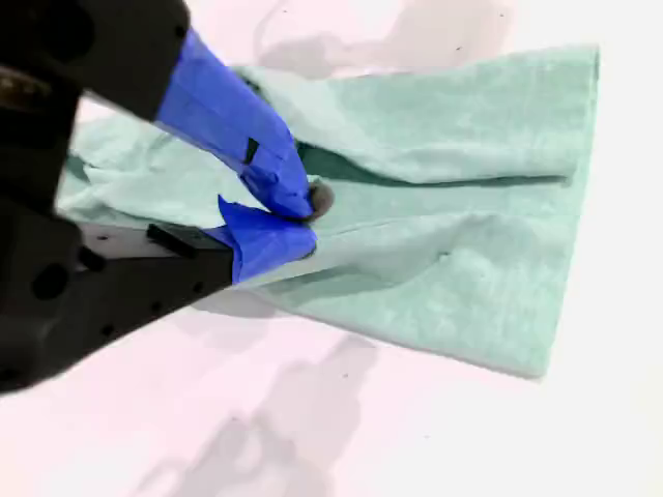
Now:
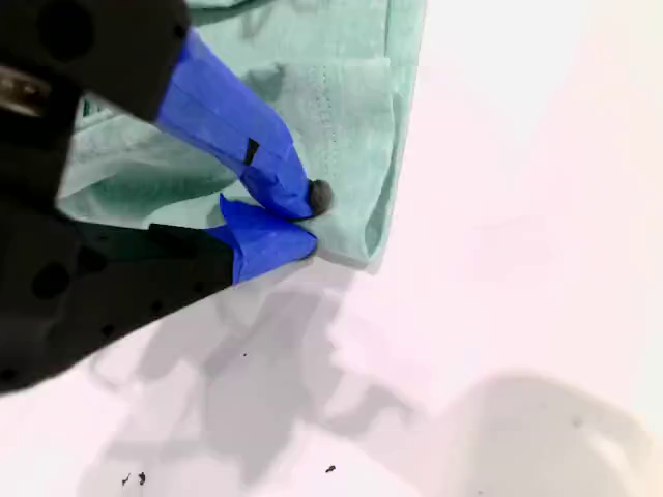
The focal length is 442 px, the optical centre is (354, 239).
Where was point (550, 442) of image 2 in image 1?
out of view
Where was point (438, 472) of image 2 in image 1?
out of view
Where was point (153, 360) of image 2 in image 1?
[299, 400]
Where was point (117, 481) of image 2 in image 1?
out of view
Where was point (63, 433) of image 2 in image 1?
[194, 466]
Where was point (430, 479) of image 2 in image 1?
out of view
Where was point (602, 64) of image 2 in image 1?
out of view
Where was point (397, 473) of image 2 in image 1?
out of view
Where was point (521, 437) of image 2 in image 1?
out of view
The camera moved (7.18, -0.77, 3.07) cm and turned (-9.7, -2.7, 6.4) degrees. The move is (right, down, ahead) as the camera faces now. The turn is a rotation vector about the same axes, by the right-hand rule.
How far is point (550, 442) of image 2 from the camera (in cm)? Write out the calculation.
Match in image 1: out of view, so can't triangulate
Depth by eye: about 11.7 cm
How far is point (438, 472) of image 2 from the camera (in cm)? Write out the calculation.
Match in image 1: out of view, so can't triangulate
Depth by eye: about 12.6 cm
